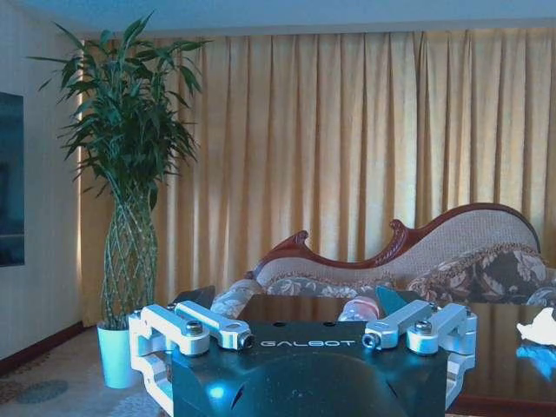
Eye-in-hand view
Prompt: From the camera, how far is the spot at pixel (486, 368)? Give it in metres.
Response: 0.527 metres

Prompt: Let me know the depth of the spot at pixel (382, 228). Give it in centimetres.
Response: 256.7 centimetres

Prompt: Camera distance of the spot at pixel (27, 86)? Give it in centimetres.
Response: 224.0 centimetres

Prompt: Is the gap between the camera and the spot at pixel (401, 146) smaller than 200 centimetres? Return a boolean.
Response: false

